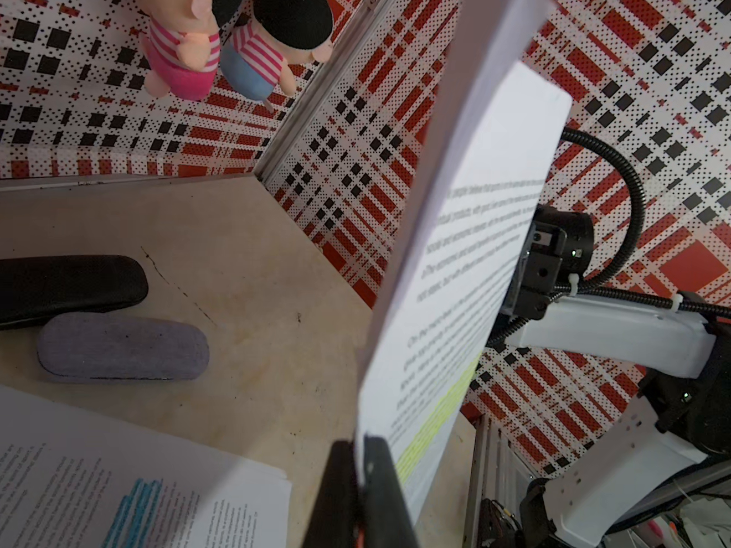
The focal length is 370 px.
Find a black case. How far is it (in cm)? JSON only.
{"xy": [11, 291], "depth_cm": 34.5}
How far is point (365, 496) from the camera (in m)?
0.074
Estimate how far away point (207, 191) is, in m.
0.698
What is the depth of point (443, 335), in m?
0.115
